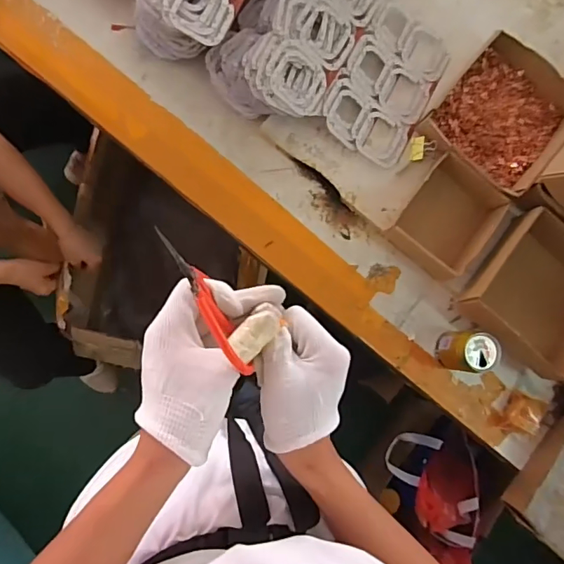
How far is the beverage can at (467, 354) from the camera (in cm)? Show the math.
Opposite edges: (434, 348), (501, 354)
True size ≈ 10.6 cm
Size in the image = sqrt((501 - 434)^2 + (354 - 348)^2) = 67 px
Focal length ≈ 480 px
Distance = focal length * true size / size in the image = 480 * 10.6 / 67 = 75.9 cm
